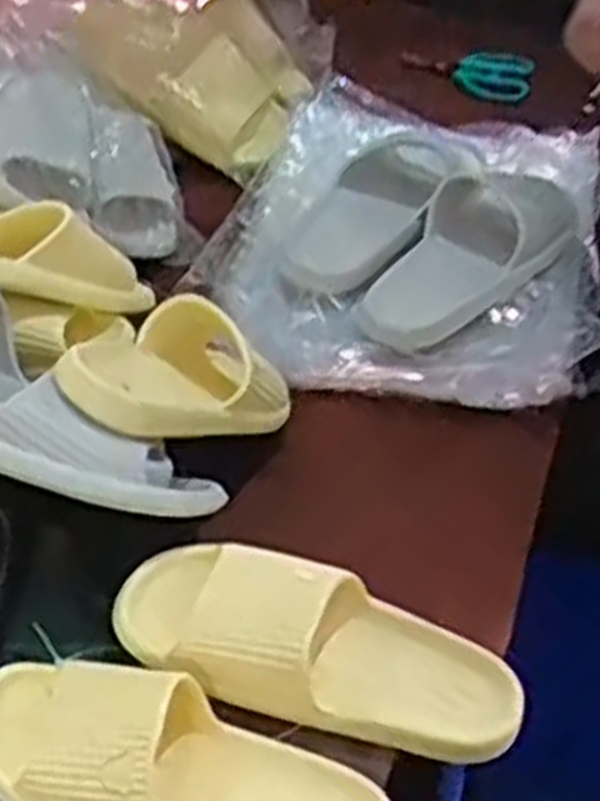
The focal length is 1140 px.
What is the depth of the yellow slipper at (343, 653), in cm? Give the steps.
Edges: (118, 593), (524, 700)
True size across the line of sight ~ 26.3 cm
Size in the image = sqrt((524 - 118)**2 + (700 - 593)**2) = 420 px
Distance from the camera = focal length * true size / size in the image = 1140 * 26.3 / 420 = 71.4 cm
